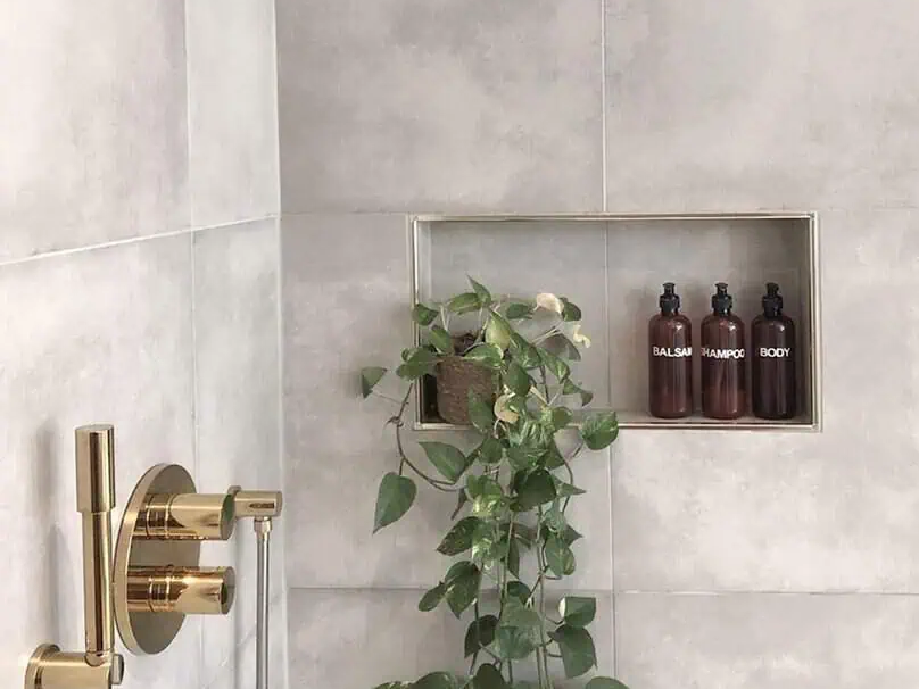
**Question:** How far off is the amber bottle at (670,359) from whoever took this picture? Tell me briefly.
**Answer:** 3.05 meters, roughly.

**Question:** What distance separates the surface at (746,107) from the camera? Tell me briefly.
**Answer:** Roughly 3.01 meters.

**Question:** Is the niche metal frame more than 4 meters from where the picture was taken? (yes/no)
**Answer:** no

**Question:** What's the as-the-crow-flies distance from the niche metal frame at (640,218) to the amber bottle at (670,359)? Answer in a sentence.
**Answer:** That's roughly 0.22 meters.

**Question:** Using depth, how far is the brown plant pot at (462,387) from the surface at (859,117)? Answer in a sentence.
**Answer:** It comes to 0.73 meters.

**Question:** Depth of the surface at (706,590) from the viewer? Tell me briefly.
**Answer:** About 3.04 meters from the camera.

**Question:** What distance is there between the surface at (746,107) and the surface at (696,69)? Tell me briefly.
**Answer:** Best guess: 0.10 meters.

